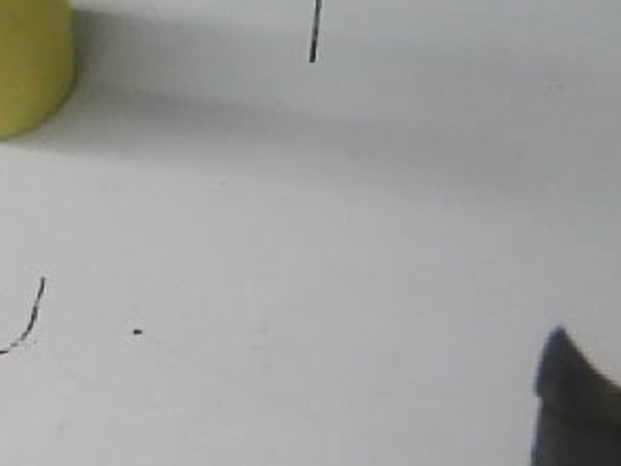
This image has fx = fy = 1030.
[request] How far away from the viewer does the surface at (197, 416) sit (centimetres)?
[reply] 32.7
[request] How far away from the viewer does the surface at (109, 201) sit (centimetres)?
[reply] 35.6
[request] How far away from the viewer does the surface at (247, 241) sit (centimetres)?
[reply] 35.6
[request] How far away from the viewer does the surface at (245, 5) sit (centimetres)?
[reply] 40.1
